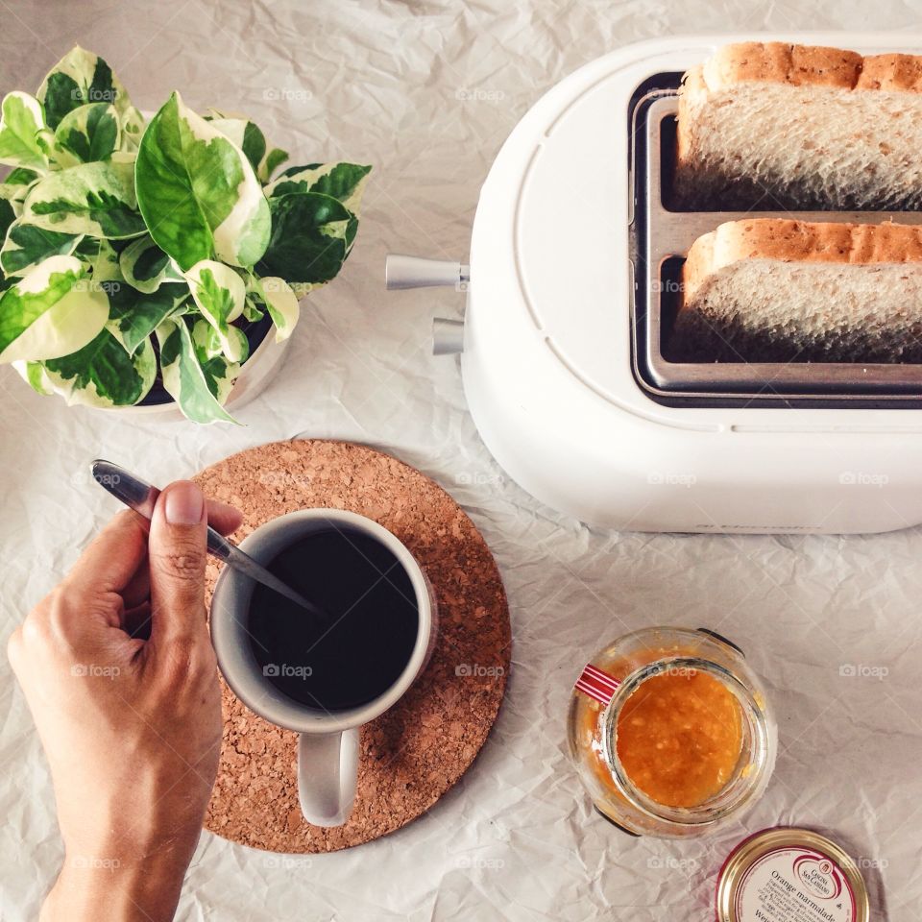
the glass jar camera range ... 53.4 centimetres
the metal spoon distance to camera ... 52.2 centimetres
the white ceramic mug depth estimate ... 51.2 centimetres
